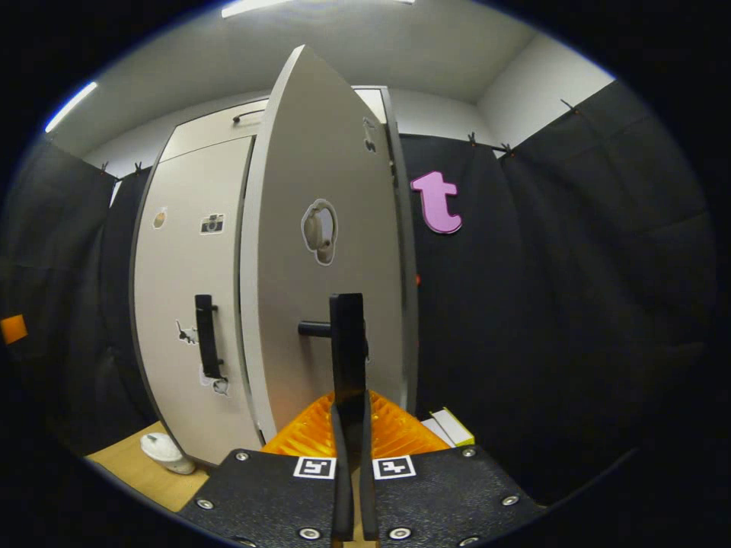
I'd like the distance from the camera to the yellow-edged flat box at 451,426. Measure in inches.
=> 10.2 inches.
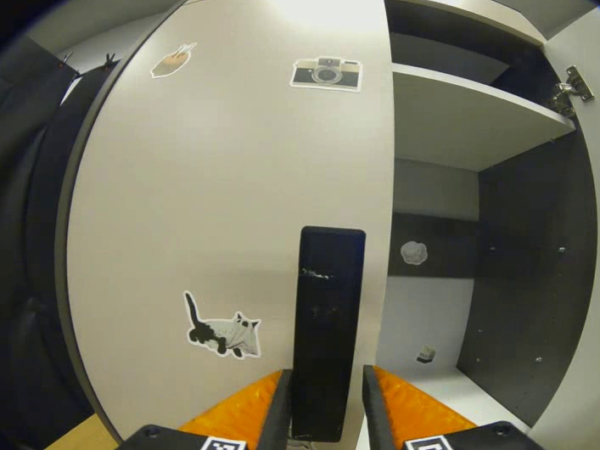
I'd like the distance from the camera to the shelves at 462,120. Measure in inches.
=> 10.4 inches.
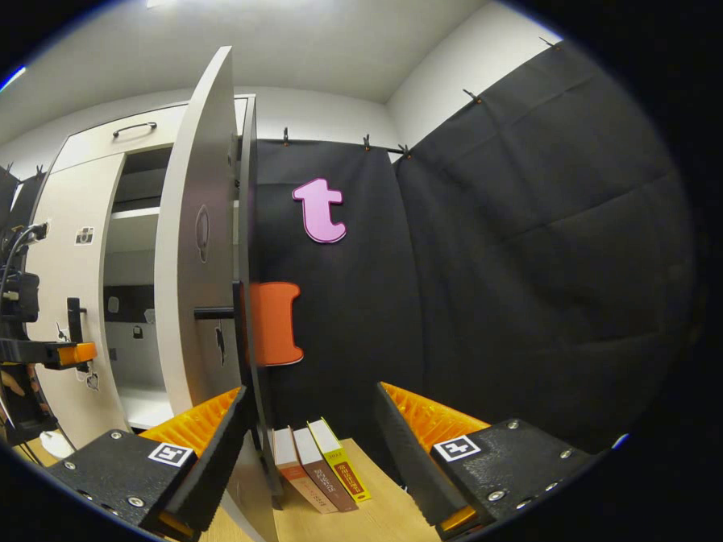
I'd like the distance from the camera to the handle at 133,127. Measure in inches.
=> 7.7 inches.
